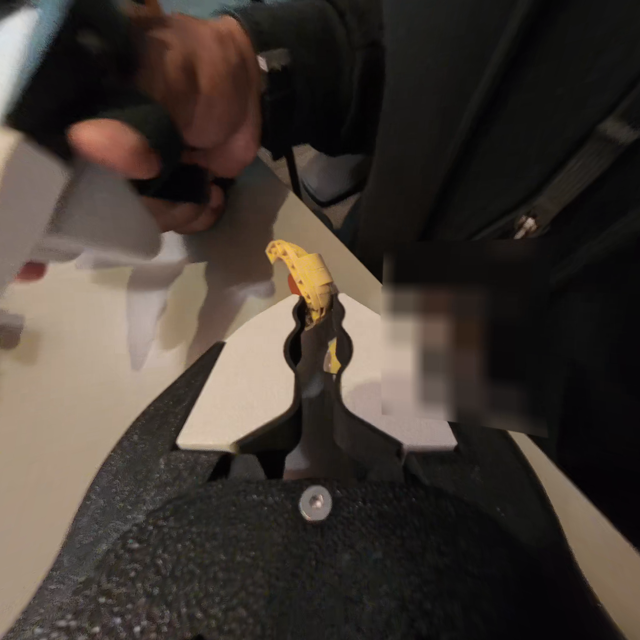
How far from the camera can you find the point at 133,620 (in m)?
0.037

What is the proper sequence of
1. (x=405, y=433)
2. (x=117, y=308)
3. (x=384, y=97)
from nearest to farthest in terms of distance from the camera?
(x=405, y=433)
(x=384, y=97)
(x=117, y=308)

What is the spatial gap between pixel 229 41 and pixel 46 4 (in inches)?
3.49

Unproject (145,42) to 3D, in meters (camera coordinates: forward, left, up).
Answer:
(0.103, 0.067, 0.106)

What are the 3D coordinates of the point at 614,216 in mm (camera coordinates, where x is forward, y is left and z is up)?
(95, -105, 37)

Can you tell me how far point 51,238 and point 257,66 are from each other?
0.150 m

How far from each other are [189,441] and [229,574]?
0.097 feet

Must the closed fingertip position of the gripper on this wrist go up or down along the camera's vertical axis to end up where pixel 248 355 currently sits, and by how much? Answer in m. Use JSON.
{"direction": "down", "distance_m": 0.022}

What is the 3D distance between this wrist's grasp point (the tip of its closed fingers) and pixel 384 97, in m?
0.115

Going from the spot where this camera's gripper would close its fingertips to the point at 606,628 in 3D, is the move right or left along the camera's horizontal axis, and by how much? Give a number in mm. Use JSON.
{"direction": "right", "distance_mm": 43}

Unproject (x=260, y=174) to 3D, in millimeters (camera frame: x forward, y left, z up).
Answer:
(211, 46, 114)

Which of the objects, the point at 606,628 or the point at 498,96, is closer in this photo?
the point at 606,628

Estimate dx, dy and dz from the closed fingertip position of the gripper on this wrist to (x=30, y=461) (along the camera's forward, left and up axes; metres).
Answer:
(0.007, 0.161, -0.090)

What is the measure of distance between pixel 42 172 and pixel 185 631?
110mm

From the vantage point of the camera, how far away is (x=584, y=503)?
0.409 ft

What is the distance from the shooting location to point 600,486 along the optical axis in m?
0.123

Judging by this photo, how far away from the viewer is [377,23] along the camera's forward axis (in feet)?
0.602

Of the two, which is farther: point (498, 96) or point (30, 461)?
point (30, 461)

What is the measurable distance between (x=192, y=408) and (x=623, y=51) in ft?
0.515

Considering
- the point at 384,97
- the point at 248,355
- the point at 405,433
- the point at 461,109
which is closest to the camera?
the point at 405,433

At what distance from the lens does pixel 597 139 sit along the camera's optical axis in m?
0.090

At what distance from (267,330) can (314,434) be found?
2.94 inches

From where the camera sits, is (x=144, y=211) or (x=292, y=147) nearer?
(x=144, y=211)

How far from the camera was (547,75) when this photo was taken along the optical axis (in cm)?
9.0

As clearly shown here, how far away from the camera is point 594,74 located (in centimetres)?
8.3

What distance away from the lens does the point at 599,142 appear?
90 millimetres

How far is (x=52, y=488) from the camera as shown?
0.144 meters
